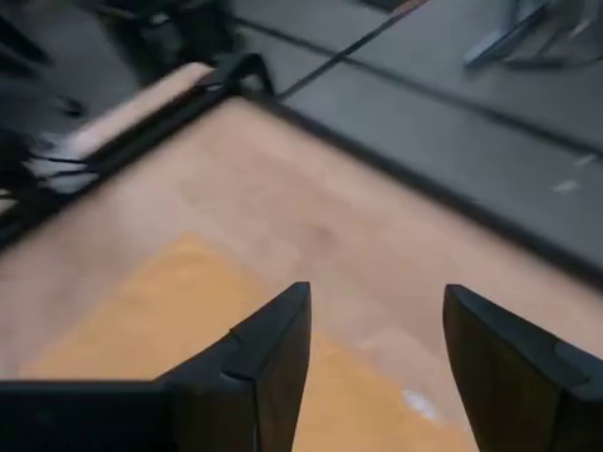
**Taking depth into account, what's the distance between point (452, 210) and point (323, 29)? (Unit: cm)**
About 243.9 cm

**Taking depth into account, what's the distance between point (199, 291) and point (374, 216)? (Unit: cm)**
About 23.6 cm

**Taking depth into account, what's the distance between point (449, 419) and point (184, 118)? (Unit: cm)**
About 61.9 cm

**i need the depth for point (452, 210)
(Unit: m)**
About 0.487 m

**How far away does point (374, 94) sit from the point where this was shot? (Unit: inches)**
About 82.6 in

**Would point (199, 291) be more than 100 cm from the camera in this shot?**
No

